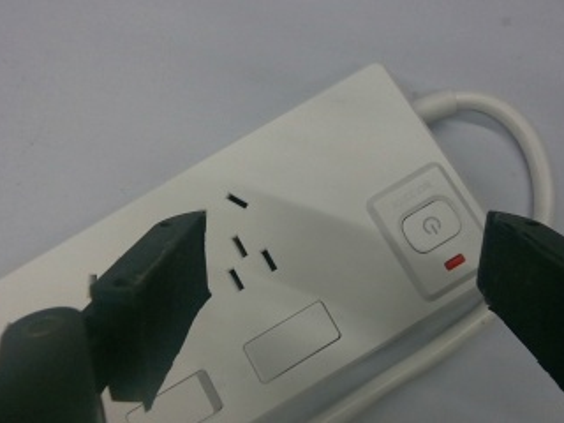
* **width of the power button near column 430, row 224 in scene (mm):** 17
